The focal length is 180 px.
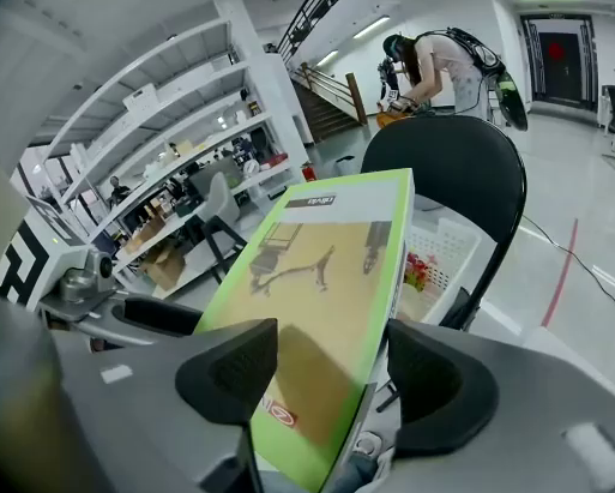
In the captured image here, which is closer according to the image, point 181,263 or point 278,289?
point 278,289

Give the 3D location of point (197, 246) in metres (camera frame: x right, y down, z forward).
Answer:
(-0.814, 0.010, 1.252)

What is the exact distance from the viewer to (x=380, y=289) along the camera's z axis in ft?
0.315

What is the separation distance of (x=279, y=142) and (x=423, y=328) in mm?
1875

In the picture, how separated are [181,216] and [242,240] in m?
0.686

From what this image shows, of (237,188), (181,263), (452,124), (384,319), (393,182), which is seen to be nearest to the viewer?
(384,319)

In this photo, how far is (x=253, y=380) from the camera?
0.241 ft

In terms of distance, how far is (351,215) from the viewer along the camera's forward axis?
127 mm

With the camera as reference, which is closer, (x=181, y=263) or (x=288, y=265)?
(x=288, y=265)

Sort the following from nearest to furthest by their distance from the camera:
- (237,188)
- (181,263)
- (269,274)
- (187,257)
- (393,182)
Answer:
(393,182) < (269,274) < (187,257) < (237,188) < (181,263)

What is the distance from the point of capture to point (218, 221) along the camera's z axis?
0.939 meters

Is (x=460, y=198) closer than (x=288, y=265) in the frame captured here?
No

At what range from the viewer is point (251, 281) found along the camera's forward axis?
0.160m

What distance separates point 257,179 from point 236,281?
4.532 feet

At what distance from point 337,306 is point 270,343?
0.137 feet

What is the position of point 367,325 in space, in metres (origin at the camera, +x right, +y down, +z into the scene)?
(0.031, 0.042, 0.089)

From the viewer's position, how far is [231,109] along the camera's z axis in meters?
1.167

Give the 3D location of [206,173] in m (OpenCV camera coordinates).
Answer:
(-0.774, -0.537, 1.234)

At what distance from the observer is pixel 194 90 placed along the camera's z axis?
91.1 cm

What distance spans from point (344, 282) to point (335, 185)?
0.284 feet

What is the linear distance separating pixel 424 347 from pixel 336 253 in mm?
75

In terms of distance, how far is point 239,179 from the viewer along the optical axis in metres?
1.367

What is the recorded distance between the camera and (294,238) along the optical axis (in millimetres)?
141
